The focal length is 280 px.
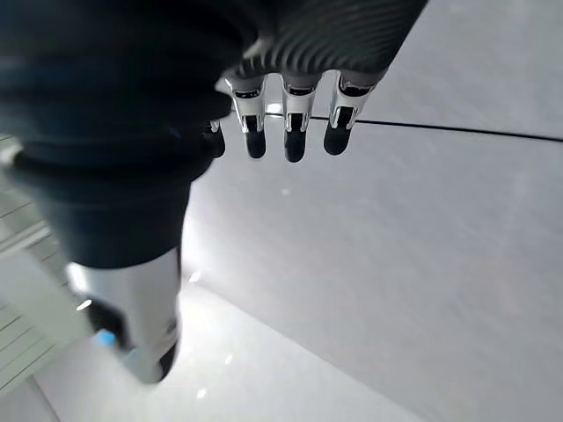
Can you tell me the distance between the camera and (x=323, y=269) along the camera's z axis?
27.35 inches

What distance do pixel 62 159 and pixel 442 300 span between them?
0.63m

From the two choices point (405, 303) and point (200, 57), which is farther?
point (405, 303)

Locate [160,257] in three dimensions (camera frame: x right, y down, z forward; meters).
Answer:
(-0.024, 0.007, 0.062)

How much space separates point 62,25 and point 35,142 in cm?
1.9

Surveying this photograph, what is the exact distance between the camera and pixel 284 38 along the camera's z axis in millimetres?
64

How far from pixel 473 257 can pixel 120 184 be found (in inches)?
21.70

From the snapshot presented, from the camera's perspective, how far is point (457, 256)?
0.47m

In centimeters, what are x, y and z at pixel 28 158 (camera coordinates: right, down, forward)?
(-3.9, -1.1, 4.6)

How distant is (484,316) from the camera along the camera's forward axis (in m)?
0.50

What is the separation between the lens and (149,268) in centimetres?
6.1

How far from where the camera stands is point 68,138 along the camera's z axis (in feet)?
0.14

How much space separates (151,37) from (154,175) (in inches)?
0.84

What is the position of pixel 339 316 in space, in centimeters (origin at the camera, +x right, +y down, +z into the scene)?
(19.6, 25.1, 75.5)

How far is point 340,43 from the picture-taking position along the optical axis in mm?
68

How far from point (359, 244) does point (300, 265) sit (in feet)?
0.66

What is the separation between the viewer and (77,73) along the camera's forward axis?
0.126ft

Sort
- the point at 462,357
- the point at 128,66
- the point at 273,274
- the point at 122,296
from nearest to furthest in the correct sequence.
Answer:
the point at 128,66, the point at 122,296, the point at 462,357, the point at 273,274

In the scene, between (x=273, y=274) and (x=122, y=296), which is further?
(x=273, y=274)

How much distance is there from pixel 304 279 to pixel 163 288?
71.8cm

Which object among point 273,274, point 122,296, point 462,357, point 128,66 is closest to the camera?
point 128,66

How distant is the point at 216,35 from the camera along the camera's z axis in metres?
0.05

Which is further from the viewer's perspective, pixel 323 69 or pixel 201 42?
pixel 323 69
